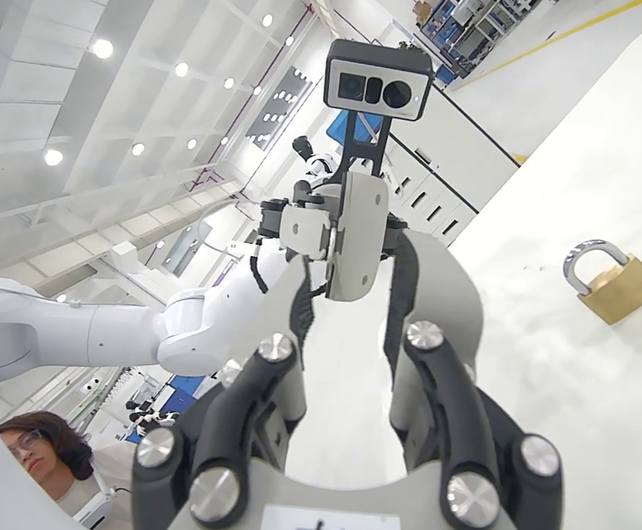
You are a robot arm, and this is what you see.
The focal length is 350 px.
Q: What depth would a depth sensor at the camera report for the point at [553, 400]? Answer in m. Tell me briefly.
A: The camera is separated from the point at [553, 400] by 0.23 m.
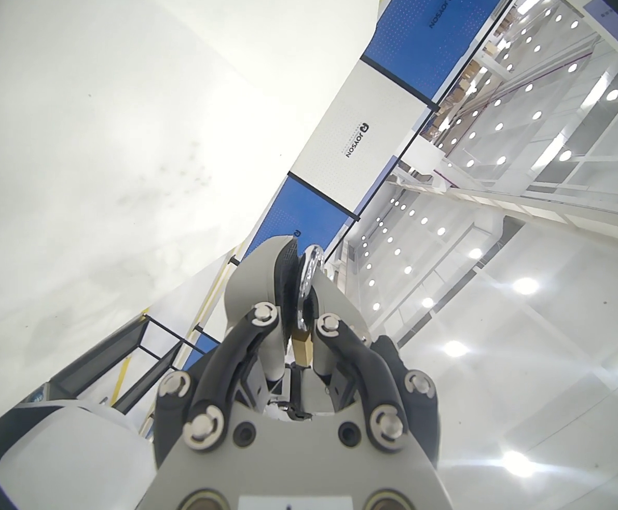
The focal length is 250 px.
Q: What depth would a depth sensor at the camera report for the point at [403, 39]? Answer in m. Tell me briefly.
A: The camera is separated from the point at [403, 39] by 2.46 m.
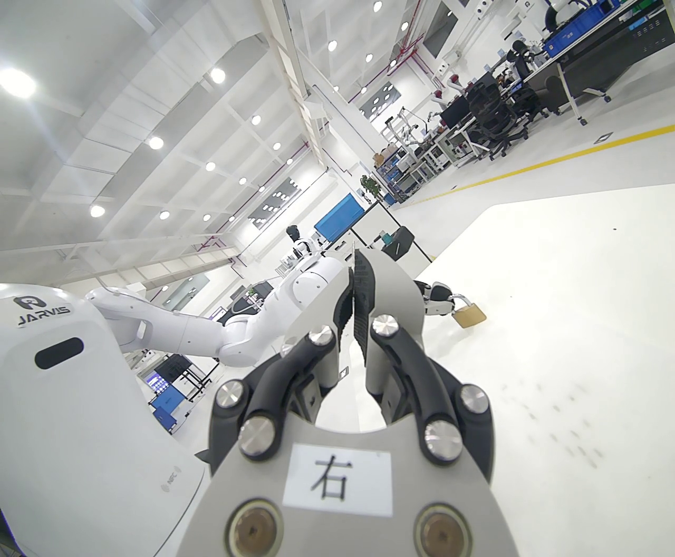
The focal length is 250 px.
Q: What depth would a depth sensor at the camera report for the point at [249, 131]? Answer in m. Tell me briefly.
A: The camera is separated from the point at [249, 131] by 4.61 m.
